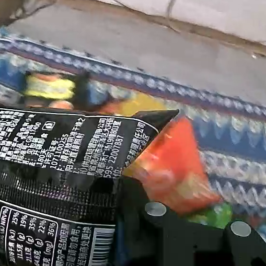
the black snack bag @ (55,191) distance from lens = 90 mm.
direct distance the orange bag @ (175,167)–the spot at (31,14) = 908 mm.
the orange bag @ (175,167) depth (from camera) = 235 mm.
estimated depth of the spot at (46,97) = 327 mm.
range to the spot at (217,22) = 901 mm.
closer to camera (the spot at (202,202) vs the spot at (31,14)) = The spot at (202,202).
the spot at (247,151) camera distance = 367 mm.
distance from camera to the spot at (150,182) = 238 mm.
